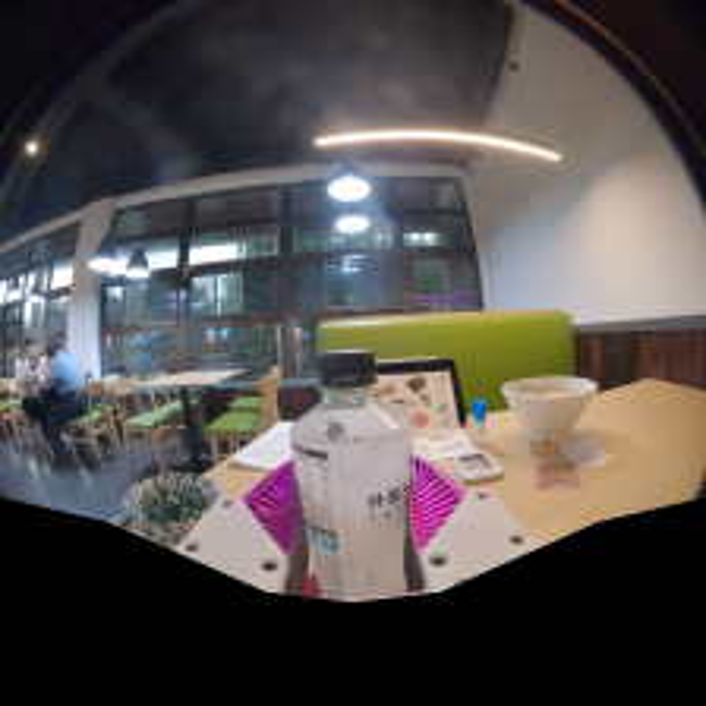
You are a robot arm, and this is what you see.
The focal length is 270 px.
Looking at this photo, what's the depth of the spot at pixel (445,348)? 117 centimeters
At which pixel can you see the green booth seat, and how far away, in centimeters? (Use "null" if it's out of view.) (442,341), 117 centimeters
